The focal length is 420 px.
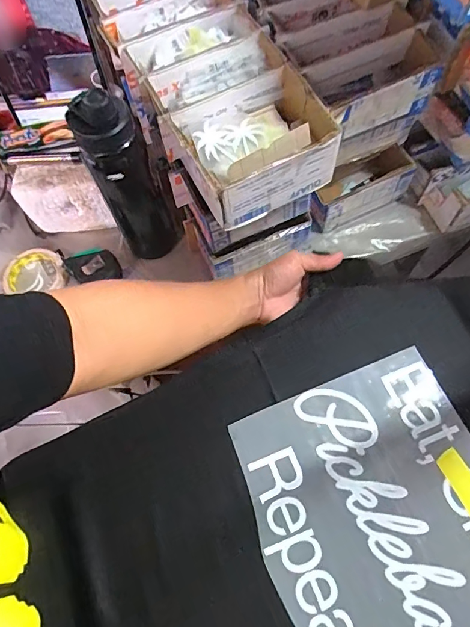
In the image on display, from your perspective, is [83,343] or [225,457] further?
[225,457]

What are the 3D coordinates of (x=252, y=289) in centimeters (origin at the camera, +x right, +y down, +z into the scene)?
(2.0, -2.8, 48.9)

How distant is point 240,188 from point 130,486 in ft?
1.114

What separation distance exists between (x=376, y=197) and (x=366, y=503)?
0.447m

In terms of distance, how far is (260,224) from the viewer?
578mm

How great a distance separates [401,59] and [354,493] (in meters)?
0.531

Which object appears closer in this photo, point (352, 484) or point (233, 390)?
point (352, 484)

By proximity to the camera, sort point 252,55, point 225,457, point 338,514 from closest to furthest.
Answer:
point 338,514 < point 225,457 < point 252,55

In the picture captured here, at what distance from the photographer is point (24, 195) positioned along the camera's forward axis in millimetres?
624

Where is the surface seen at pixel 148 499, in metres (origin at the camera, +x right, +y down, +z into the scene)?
(-0.092, 0.199, 0.453)

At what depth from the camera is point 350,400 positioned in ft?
1.460

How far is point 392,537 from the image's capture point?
395 mm

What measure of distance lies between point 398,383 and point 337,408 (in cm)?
7.1

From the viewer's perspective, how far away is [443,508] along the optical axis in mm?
402

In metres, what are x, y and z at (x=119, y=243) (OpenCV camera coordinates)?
(-0.193, -0.117, 0.707)

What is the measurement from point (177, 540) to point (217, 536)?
42 mm

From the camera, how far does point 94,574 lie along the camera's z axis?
426 mm

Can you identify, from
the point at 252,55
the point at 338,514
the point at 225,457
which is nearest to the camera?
the point at 338,514

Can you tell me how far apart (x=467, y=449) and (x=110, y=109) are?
0.502 metres

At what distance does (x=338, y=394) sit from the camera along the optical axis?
44.7 centimetres

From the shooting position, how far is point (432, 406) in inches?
17.25

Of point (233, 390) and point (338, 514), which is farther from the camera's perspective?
point (233, 390)

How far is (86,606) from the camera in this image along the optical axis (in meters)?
0.414
